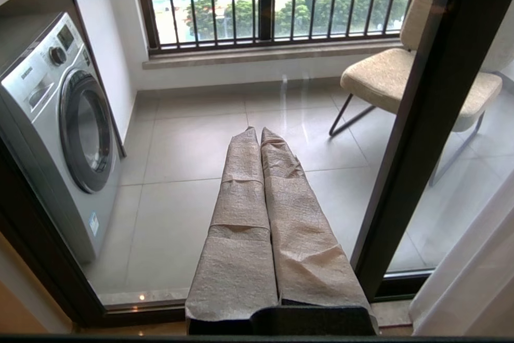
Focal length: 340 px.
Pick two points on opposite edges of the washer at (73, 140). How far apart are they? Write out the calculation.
Physical span ≈ 81.9 cm
Edges: (0, 18), (113, 206)
Span in pixels = √((113 - 0)² + (206 - 18)²) = 219 px
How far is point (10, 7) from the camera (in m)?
1.259
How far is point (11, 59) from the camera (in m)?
0.939
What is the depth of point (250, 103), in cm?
208.6
